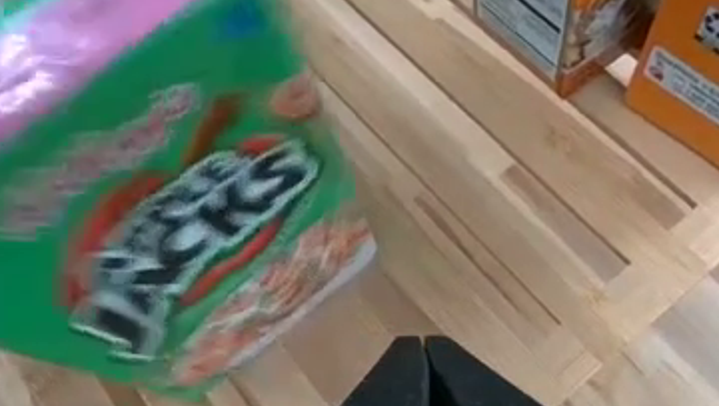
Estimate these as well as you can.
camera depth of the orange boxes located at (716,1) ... 15.1 centimetres.
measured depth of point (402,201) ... 20.6 centimetres.
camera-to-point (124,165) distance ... 9.5 centimetres.
